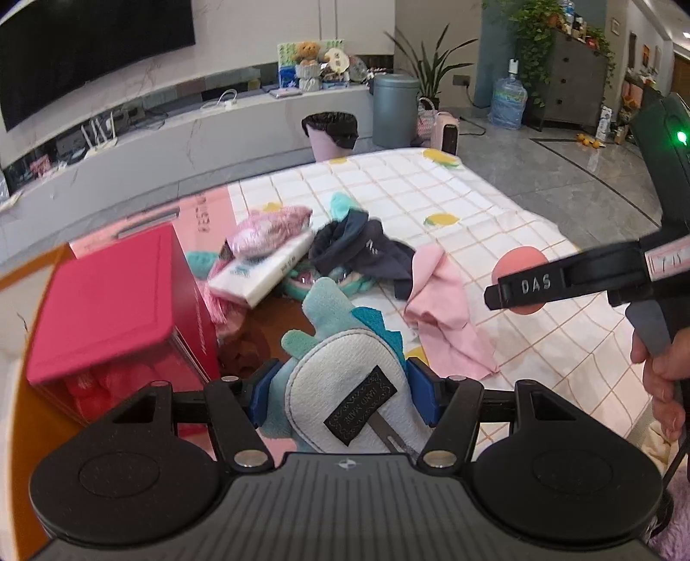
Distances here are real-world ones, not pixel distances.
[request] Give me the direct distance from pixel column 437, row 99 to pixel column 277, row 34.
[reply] 106.8 centimeters
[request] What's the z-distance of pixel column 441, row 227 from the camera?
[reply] 40.0 centimeters
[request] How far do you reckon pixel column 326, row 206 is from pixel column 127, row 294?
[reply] 31.5 centimeters
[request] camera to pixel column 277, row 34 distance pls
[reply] 133.4 centimeters
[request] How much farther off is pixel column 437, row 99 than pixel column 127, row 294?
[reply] 158.3 centimeters
